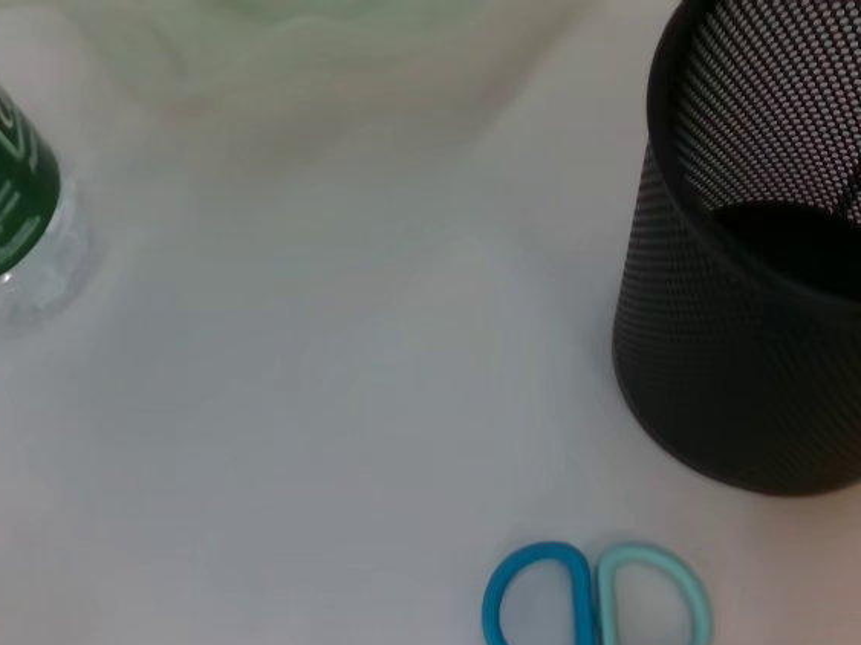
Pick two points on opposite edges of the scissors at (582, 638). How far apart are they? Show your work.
Physical size: about 5.3 cm
Opposite edges: (485, 638), (711, 638)
Apparent size = 711 - 485 = 226 px
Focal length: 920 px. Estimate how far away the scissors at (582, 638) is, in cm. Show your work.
Depth = focal length * physical size / apparent size = 920 * 5.3 / 226 = 21.6 cm
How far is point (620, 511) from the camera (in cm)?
23.6
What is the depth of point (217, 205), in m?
0.293
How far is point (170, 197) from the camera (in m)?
0.297
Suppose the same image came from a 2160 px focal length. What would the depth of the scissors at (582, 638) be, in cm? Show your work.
Depth = focal length * physical size / apparent size = 2160 * 5.3 / 226 = 50.7 cm
